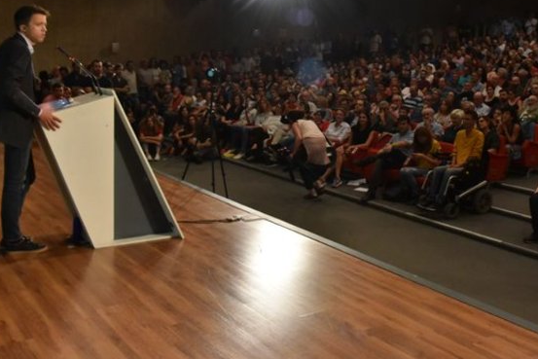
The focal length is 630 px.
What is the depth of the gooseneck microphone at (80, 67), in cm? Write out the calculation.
Edge pixels: (60, 46), (102, 94)
True size across the view ≈ 30.4 cm
Size in the image = √((102 − 60)² + (94 − 46)²) = 64 px
Depth = focal length × true size / size in the image = 630 × 30.4 / 64 = 299.2 cm
